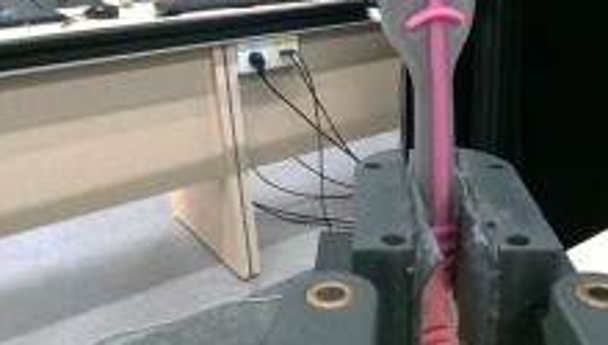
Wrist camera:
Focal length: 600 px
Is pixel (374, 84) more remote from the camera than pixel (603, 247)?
Yes
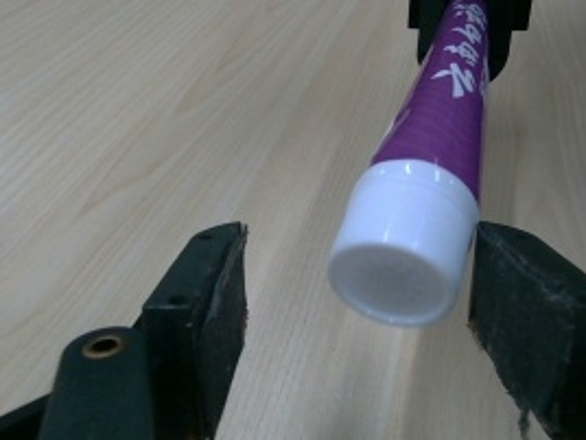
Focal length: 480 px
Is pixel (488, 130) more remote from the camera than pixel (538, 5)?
No
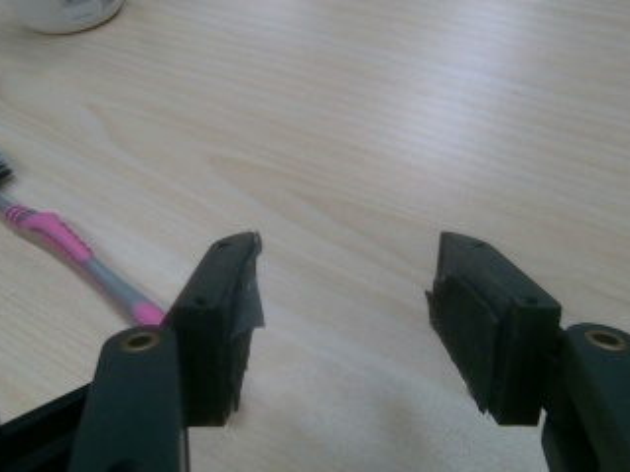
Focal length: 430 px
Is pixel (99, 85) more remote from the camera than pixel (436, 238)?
Yes
